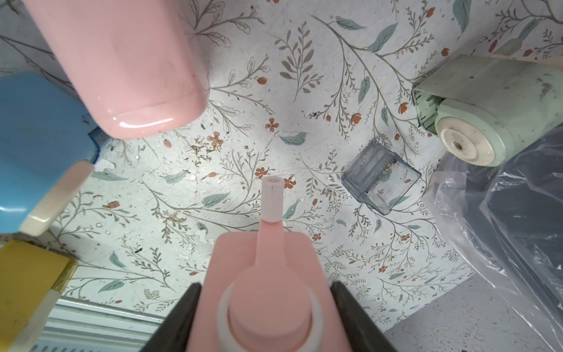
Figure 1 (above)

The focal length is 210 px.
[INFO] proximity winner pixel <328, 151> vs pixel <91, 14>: Pixel <91, 14>.
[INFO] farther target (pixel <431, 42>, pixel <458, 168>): Pixel <458, 168>.
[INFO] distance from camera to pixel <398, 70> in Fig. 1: 0.20 m.
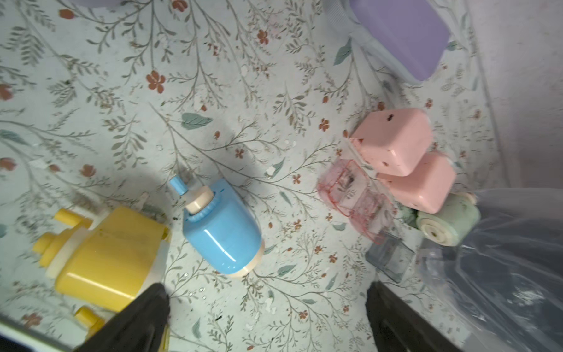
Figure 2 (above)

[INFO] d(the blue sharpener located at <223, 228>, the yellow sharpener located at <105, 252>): 0.08 m.
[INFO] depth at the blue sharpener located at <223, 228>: 0.17 m.
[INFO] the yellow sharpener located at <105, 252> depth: 0.15 m.
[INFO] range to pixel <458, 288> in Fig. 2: 0.35 m.
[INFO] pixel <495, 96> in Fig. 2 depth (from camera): 0.46 m.
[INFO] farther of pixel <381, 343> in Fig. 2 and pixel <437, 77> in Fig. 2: Pixel <437, 77> in Fig. 2.
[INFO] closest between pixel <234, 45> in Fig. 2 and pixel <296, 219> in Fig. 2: Pixel <234, 45> in Fig. 2.
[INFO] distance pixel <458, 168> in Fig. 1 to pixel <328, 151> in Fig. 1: 0.15 m.
